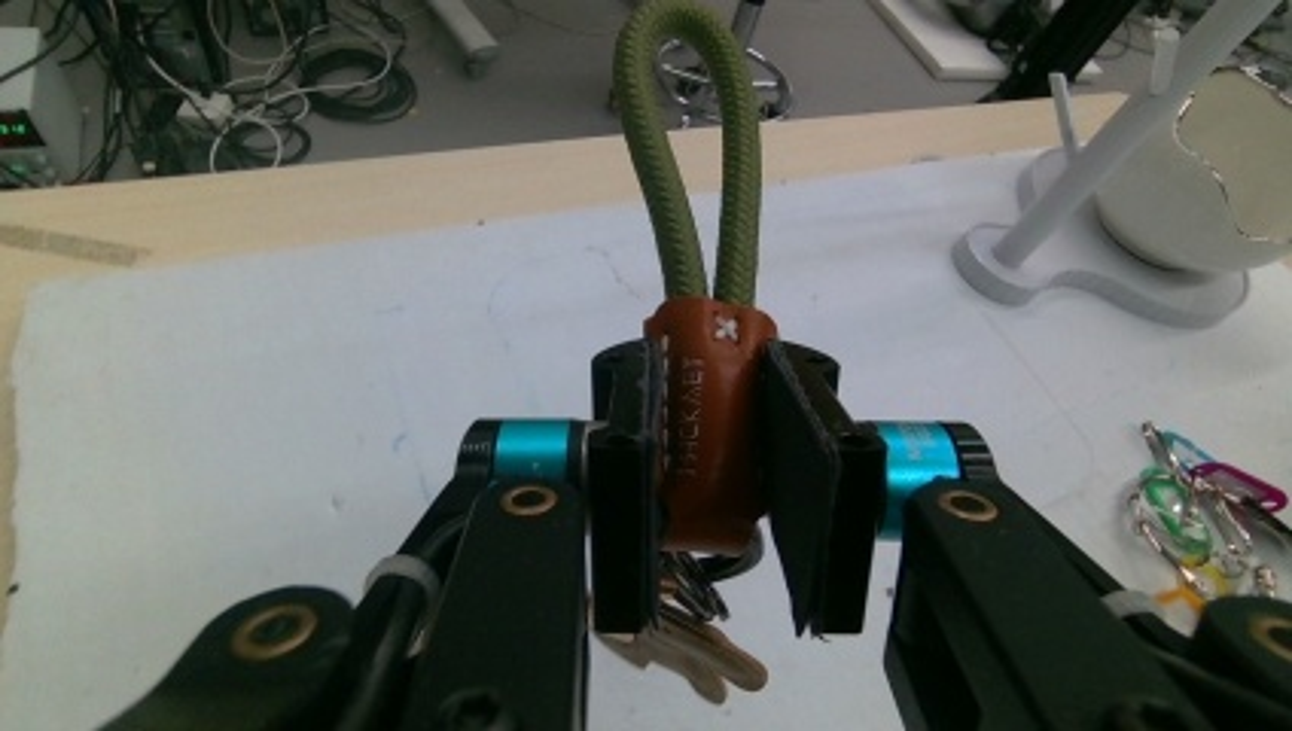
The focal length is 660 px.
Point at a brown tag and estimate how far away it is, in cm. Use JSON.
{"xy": [711, 333], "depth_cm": 11.2}
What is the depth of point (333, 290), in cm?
30.8
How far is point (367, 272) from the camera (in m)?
0.32
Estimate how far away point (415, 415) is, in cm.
28.2
